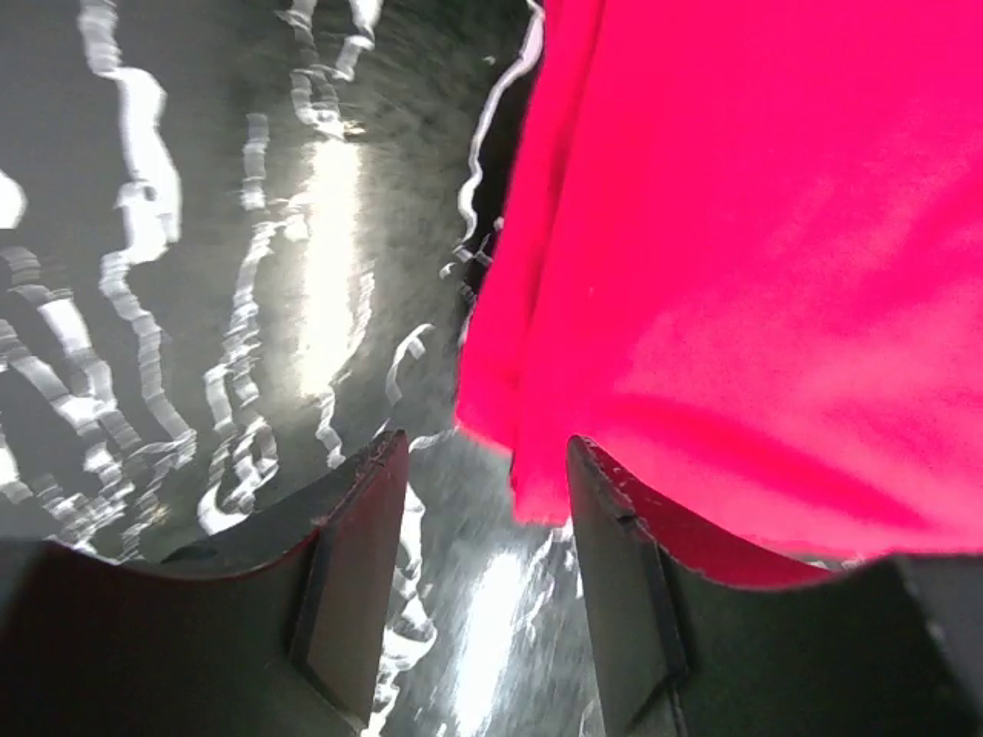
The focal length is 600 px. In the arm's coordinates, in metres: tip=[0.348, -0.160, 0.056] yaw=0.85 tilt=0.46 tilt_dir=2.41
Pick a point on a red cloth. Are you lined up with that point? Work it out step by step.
Red cloth: pixel (731, 292)
Where the gripper would land: (486, 390)
Gap right in the image ≈ 0.067 m
Gap up in the image ≈ 0.034 m
Image right, in the arm's axes = (cos(yaw), sin(yaw)) = (cos(0.85), sin(0.85)) = (0.660, 0.751)
Image up, in the arm's axes = (-sin(yaw), cos(yaw)) = (-0.751, 0.660)
Move = gap right × image right + gap up × image up = 0.067 × (0.660, 0.751) + 0.034 × (-0.751, 0.660) = (0.019, 0.073) m
New position = tip + move = (0.348, -0.160) + (0.019, 0.073) = (0.367, -0.087) m
Distance to move = √(0.019² + 0.073²) = 0.075 m
Lined up (within 0.02 m)? 0.075 ≥ 0.02, so no
